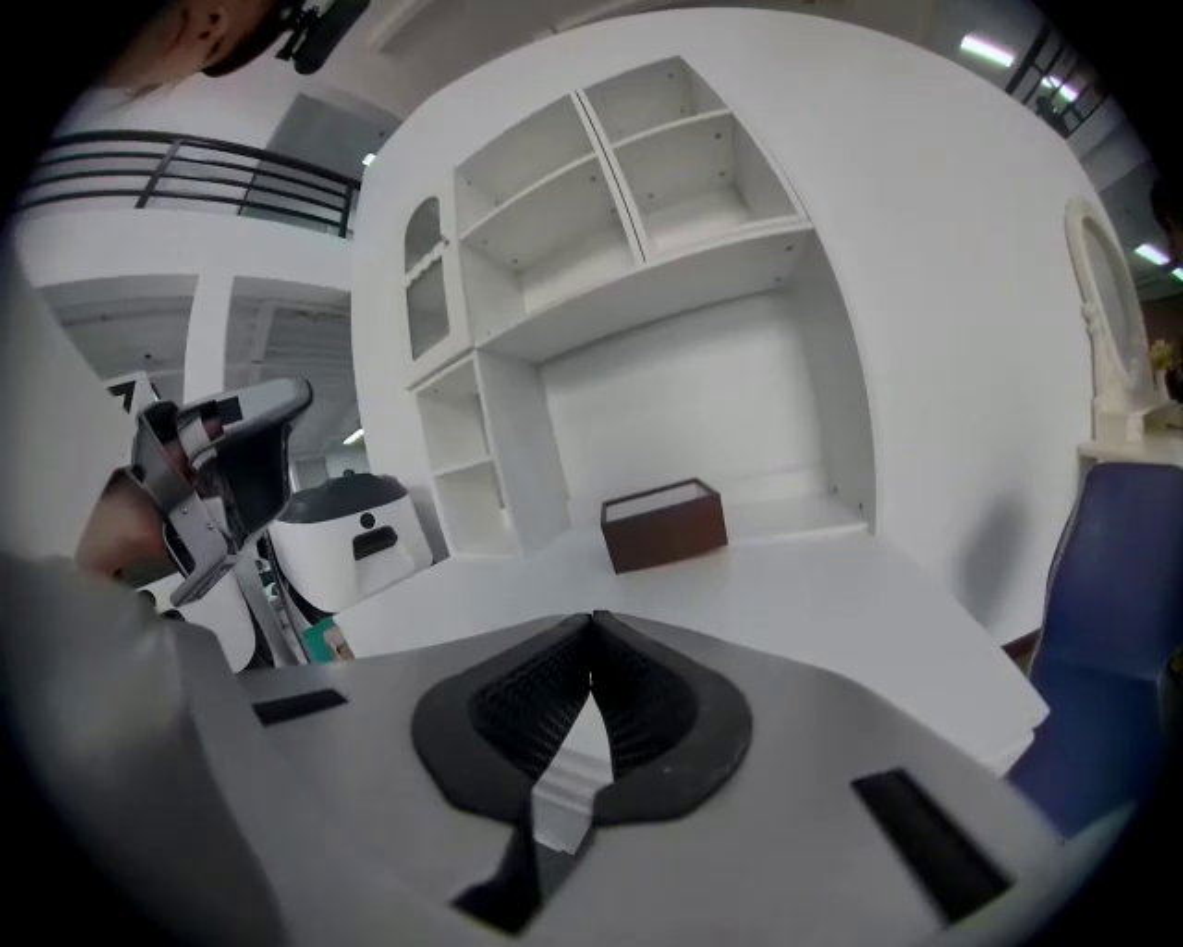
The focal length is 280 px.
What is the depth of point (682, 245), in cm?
54.4
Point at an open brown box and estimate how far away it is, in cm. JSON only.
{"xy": [664, 522], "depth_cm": 42.5}
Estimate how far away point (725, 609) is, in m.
0.305
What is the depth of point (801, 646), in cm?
21.3
